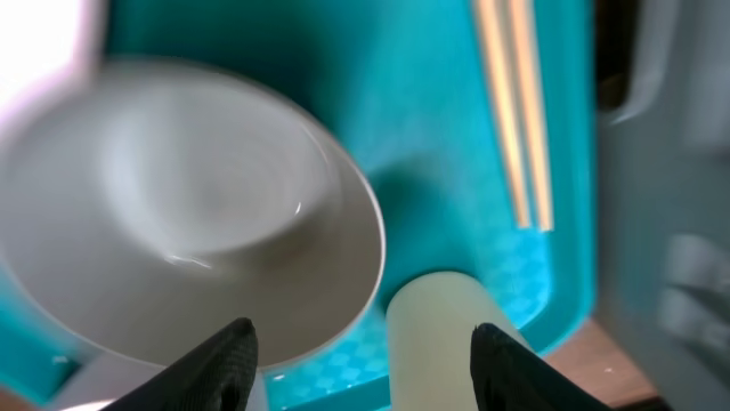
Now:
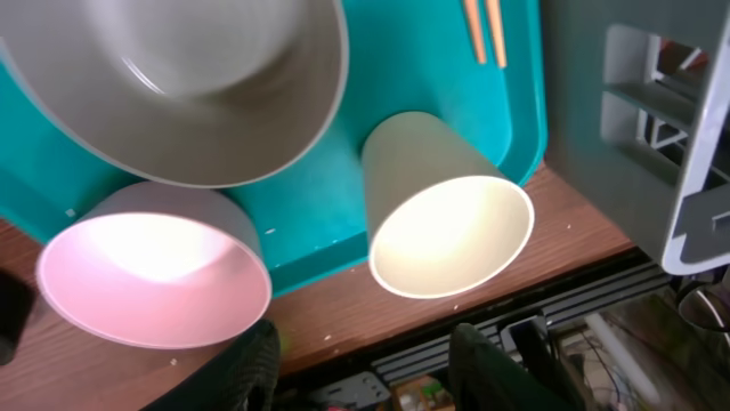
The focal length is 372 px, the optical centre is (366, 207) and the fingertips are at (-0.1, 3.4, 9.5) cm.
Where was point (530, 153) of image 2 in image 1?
[573, 311]
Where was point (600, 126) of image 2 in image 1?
[660, 315]
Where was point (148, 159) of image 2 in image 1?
[148, 338]
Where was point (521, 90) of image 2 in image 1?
[565, 252]
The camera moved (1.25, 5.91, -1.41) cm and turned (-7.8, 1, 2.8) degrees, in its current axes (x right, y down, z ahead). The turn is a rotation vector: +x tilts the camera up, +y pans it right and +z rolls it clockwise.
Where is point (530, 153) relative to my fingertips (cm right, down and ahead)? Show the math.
Match in image 1: (573, 311)
Lens distortion: small
With the camera's turn undone = (573, 311) rotated by (7.8, -1, -2.8) degrees = (563, 248)
Shift in y = 248 − 153 = 95 px
Pixels from centre = 248 − 207 = 41 px
Depth = (focal length × move down − pixels from centre × move ahead) ÷ shift = (372 × 5.91 − 41 × (-1.41)) ÷ 95 = (2198.52 − (-57.81)) ÷ 95 = 2256.33 ÷ 95 = 23.8 cm
Right of the camera = (x − centre x) × depth ÷ focal length = (530 − 366) × 23.8 ÷ 372 = 10.5 cm
Down from the camera = (y − centre y) × depth ÷ focal length = (153 − 207) × 23.8 ÷ 372 = -3.5 cm
Offset = (right, down, depth) − fingertips = (10.5, -3.5, 23.8) − (-0.1, 3.4, 9.5) = (10.6, -6.9, 14.3) cm
Between the fingers? no
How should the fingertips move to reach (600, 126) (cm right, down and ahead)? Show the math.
Match in image 1: (660, 315)
Lens distortion: small
With the camera's turn undone = (660, 315) rotated by (7.8, -1, -2.8) degrees = (646, 247)
Shift in y = 247 − 126 = 121 px
Pixels from centre = 247 − 207 = 40 px
Depth = (focal length × move down − pixels from centre × move ahead) ÷ shift = (372 × 5.91 − 40 × (-1.41)) ÷ 121 = (2198.52 − (-56.4)) ÷ 121 = 2254.92 ÷ 121 = 18.6 cm
Right of the camera = (x − centre x) × depth ÷ focal length = (600 − 366) × 18.6 ÷ 372 = 11.7 cm
Down from the camera = (y − centre y) × depth ÷ focal length = (126 − 207) × 18.6 ÷ 372 = -4.1 cm
Offset = (right, down, depth) − fingertips = (11.7, -4.1, 18.6) − (-0.1, 3.4, 9.5) = (11.8, -7.5, 9.1) cm
Between the fingers? no
